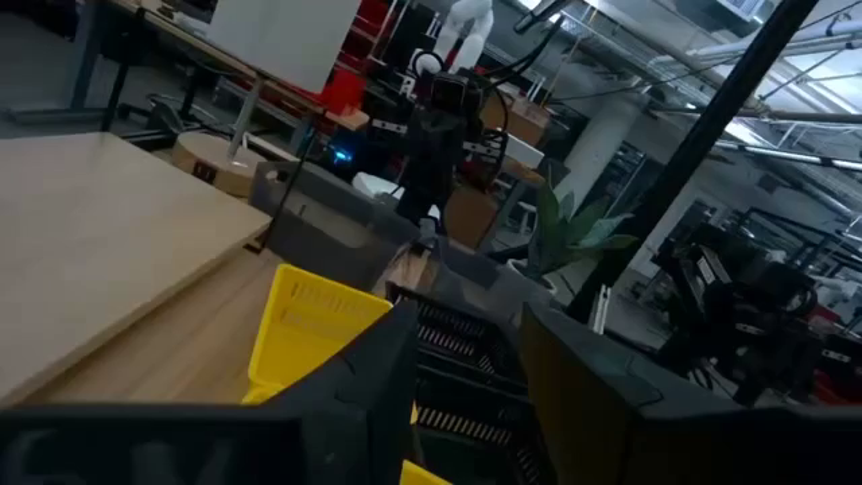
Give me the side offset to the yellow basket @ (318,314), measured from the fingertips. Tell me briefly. Roughly 116 millimeters left for the yellow basket @ (318,314).
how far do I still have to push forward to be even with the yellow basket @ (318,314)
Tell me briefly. 252 millimeters ahead.
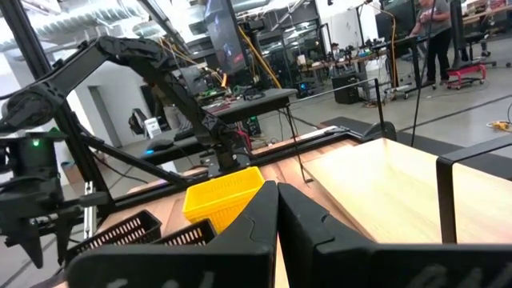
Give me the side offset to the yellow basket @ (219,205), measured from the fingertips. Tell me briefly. Roughly 73 millimeters left for the yellow basket.
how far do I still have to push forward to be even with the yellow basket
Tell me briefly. 295 millimeters ahead.
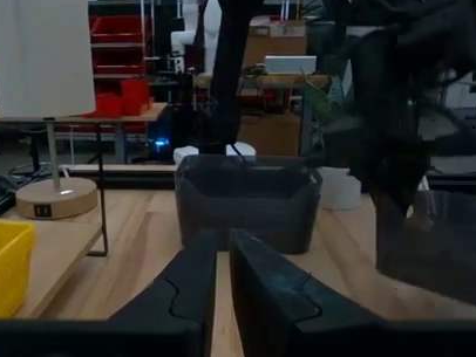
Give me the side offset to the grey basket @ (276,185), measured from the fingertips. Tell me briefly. Roughly 95 millimeters right for the grey basket @ (276,185).
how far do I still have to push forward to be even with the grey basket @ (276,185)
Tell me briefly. 367 millimeters ahead.
